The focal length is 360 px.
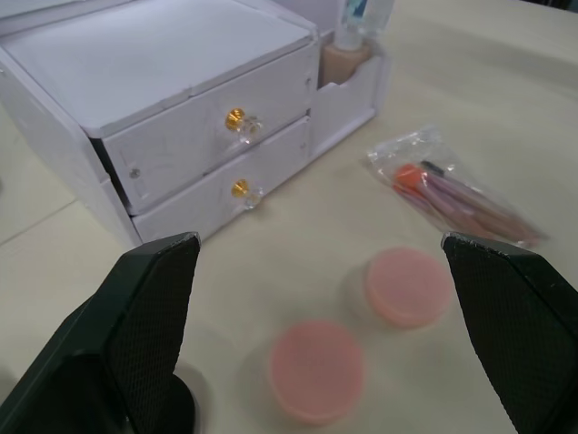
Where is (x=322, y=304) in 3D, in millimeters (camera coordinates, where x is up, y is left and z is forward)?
(-60, -23, 247)

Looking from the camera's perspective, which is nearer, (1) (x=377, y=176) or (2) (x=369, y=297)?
(2) (x=369, y=297)

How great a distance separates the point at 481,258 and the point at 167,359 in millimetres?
74

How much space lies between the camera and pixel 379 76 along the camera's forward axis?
1.127ft

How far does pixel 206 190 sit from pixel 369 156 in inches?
7.18

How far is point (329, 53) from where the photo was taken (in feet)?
1.017

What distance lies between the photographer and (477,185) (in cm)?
32.3

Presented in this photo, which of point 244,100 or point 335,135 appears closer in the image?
point 244,100

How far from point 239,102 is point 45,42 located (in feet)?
0.444

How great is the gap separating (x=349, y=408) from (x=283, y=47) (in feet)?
0.708

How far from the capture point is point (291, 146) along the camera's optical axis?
0.894ft

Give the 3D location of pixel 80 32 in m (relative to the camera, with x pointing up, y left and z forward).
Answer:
(0.124, 0.140, 0.238)

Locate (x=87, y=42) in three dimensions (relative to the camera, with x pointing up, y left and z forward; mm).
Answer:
(115, 132, 233)

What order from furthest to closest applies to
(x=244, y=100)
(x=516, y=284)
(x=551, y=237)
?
1. (x=551, y=237)
2. (x=244, y=100)
3. (x=516, y=284)

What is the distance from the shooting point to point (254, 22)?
254mm

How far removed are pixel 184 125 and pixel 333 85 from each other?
0.149m

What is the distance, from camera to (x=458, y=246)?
0.094 m

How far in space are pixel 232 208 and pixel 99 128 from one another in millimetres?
111

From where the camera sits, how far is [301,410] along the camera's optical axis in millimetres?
192

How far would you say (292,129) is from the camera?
0.260 metres

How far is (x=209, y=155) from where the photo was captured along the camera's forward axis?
0.213 m

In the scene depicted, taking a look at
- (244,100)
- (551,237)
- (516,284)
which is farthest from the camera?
(551,237)
